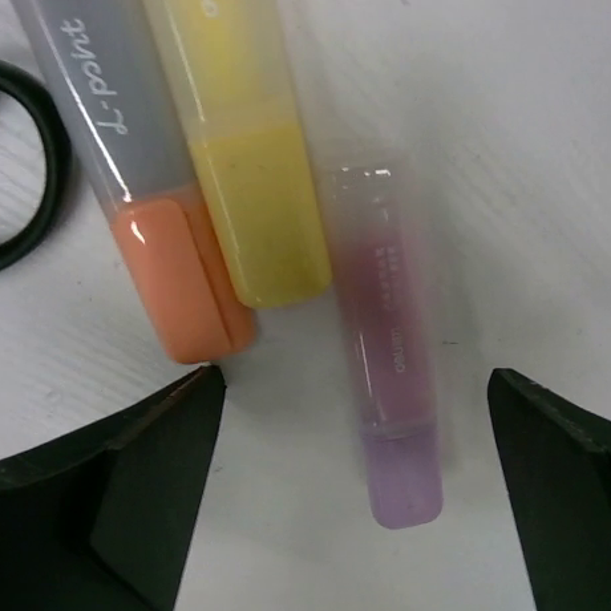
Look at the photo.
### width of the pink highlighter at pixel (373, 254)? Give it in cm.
2.1cm, roughly.

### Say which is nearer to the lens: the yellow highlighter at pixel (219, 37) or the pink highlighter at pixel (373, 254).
Should be the yellow highlighter.

